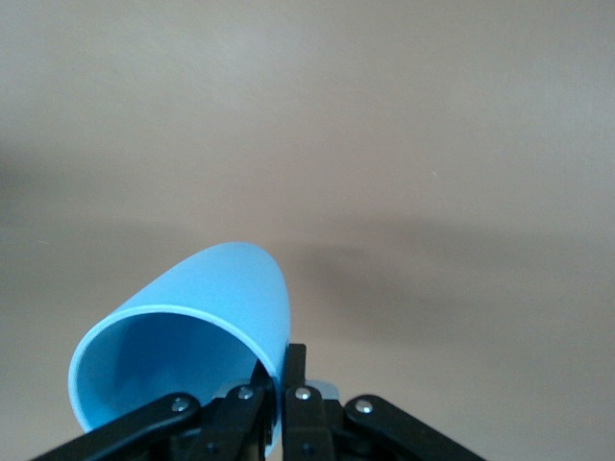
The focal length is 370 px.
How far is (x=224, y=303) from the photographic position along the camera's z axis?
0.126m

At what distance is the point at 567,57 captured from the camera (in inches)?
12.36

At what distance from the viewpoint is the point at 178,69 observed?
1.063ft

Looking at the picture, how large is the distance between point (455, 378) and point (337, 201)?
232mm

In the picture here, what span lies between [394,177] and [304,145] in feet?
0.288

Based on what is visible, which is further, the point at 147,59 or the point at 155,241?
the point at 155,241

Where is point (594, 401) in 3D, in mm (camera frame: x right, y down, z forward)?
(308, 184, 399)

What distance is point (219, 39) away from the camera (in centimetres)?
31.7

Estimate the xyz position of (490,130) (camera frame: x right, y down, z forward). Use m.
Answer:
(0.162, -0.091, 0.331)

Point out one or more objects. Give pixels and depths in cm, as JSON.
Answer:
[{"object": "light-blue cup", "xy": [184, 336], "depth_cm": 18.5}]

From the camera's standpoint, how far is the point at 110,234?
364mm

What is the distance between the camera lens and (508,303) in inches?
14.67

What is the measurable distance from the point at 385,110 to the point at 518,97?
11.6cm

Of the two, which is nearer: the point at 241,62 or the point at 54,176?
the point at 241,62

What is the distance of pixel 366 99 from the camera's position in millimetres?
327

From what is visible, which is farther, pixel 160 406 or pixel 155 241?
pixel 155 241

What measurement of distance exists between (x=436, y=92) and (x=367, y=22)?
0.275ft

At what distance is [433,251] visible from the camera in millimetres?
360
